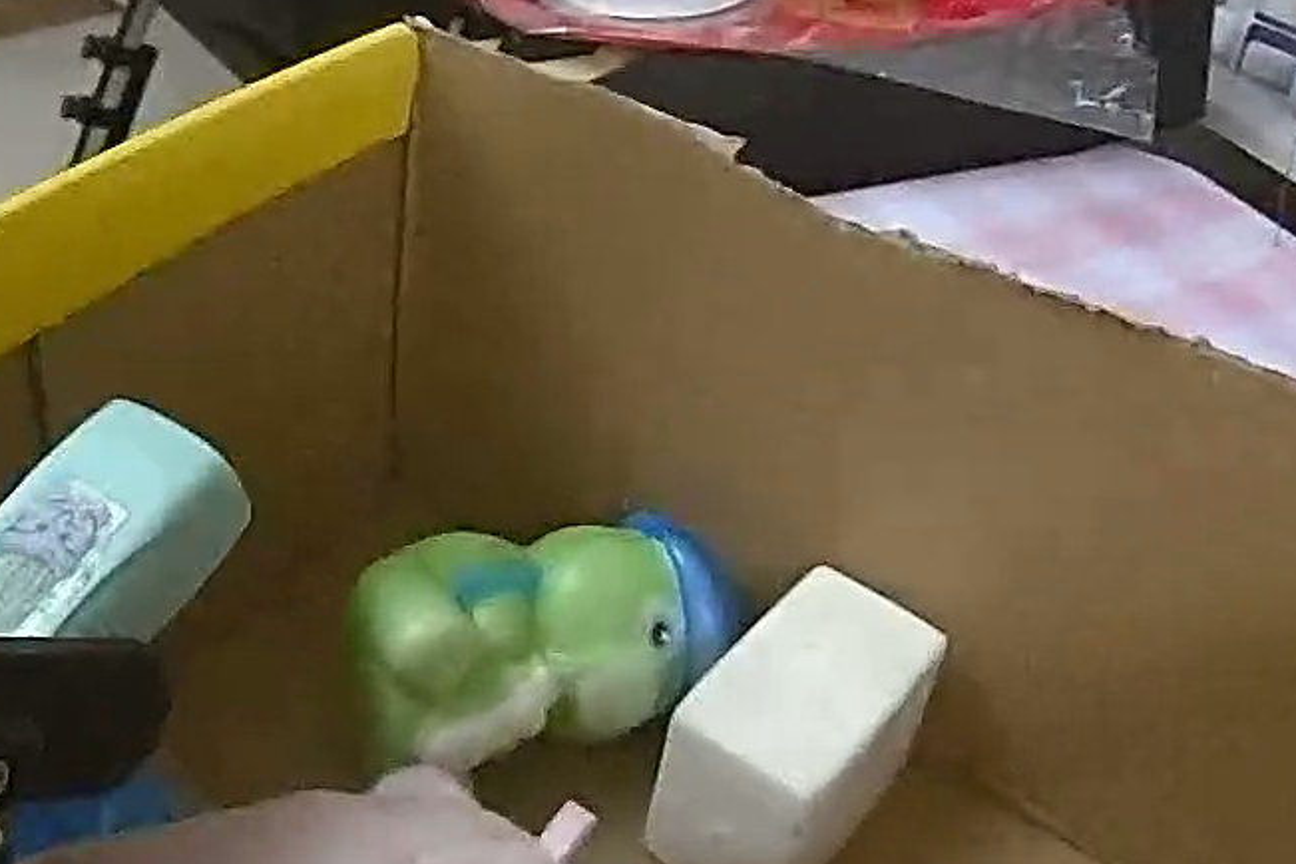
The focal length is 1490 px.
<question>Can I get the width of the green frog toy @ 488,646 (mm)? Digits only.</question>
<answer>36</answer>
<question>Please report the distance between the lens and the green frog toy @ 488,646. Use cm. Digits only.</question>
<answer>25.2</answer>
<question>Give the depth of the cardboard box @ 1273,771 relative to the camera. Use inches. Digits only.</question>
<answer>9.8</answer>
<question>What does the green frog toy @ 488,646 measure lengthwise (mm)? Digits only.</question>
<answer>70</answer>
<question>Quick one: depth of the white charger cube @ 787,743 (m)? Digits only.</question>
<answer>0.246</answer>
